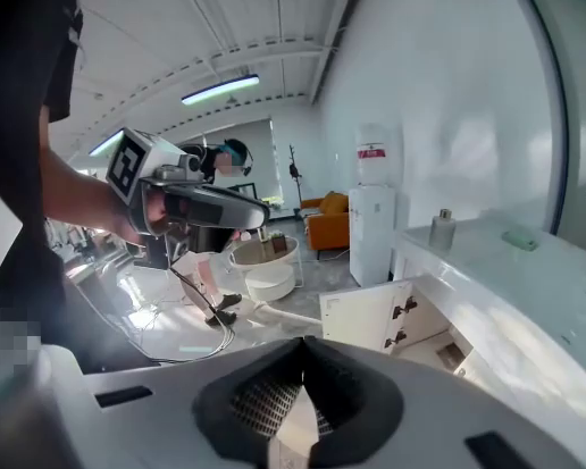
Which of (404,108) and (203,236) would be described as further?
(404,108)

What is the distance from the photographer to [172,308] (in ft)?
4.85

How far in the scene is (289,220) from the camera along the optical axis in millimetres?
3953

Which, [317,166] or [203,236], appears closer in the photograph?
[203,236]

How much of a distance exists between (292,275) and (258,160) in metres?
3.35

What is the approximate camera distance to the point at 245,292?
5.399 ft

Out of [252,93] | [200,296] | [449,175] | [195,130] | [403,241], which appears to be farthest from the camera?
[195,130]

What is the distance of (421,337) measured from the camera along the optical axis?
605mm

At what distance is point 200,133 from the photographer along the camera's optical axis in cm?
364.6

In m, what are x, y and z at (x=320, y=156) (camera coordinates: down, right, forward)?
(-1.749, 0.596, 3.640)

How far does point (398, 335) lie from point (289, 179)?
3739 millimetres

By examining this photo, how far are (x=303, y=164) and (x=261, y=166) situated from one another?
3.317 feet

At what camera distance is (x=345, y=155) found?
2226 millimetres

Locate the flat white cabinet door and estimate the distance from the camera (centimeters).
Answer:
(369, 315), 49.4 centimeters

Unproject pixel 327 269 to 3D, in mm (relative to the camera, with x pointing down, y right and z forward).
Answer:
(377, 371, 1788)

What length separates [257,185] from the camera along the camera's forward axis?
409.2 cm

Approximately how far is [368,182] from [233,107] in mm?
3971

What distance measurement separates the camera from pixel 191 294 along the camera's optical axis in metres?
1.22
